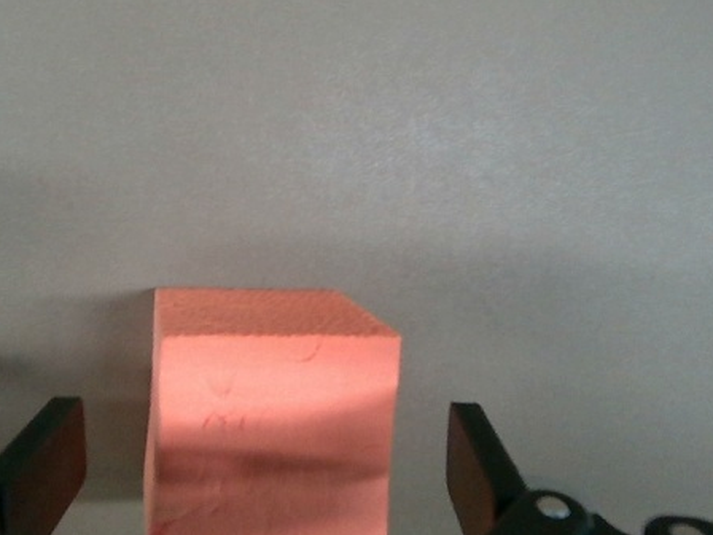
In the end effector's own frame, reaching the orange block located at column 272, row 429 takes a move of 3 millimeters right, 13 millimeters up and 22 millimeters back.
